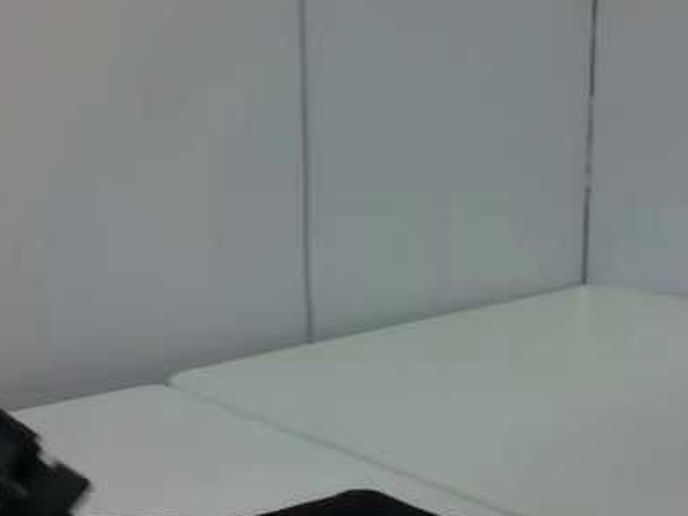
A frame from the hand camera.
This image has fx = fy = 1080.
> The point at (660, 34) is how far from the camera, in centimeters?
114.5 centimeters
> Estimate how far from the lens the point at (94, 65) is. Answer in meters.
0.889 meters
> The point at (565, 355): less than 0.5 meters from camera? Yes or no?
no
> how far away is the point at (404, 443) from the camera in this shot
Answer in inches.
28.9 inches
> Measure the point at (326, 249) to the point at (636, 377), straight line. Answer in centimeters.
31.8 centimeters
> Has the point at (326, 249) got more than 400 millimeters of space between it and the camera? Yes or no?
yes
